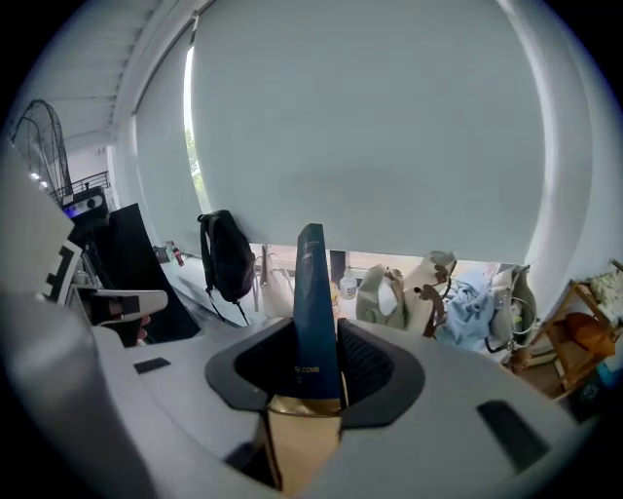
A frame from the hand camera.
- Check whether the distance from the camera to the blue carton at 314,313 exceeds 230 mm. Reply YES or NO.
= NO
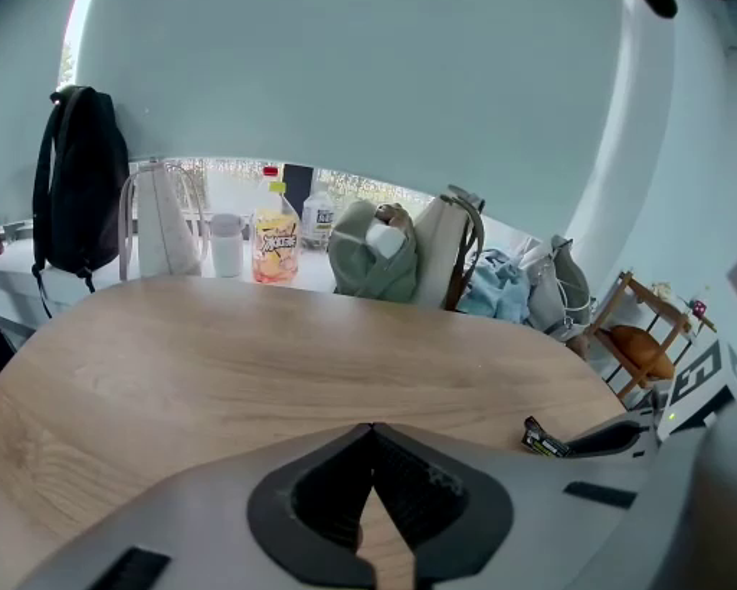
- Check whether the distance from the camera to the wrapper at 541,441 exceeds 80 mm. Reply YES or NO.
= YES
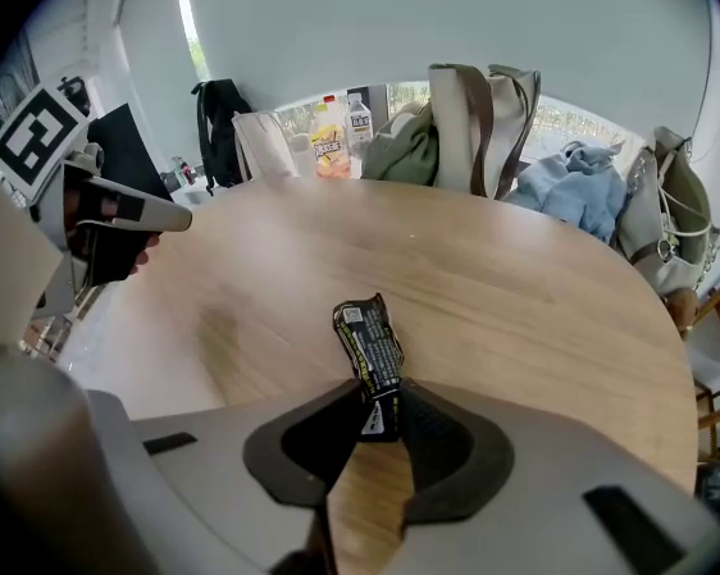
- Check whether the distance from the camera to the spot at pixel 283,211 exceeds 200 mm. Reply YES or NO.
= YES
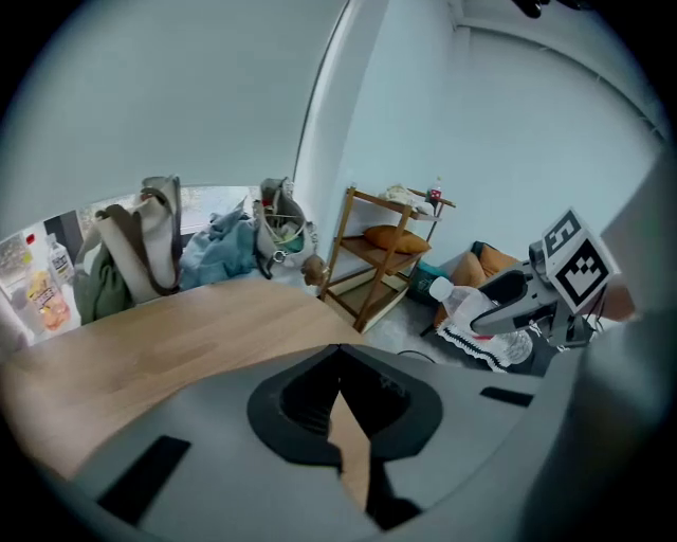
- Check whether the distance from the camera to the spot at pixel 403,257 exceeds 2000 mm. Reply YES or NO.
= NO
